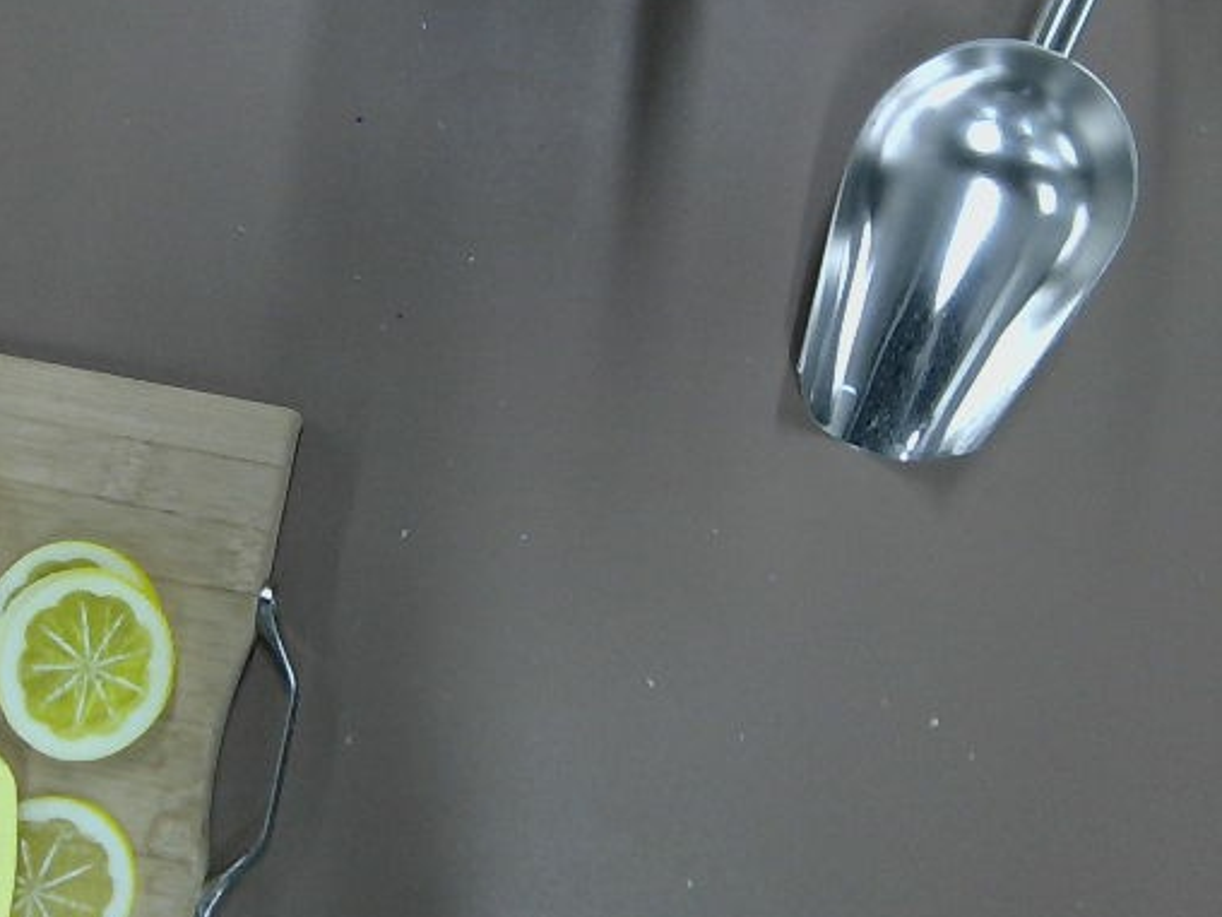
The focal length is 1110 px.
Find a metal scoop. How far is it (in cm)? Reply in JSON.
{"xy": [992, 176], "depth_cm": 39.1}
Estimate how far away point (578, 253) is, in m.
0.416
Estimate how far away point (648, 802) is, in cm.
39.3
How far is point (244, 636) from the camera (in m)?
0.382
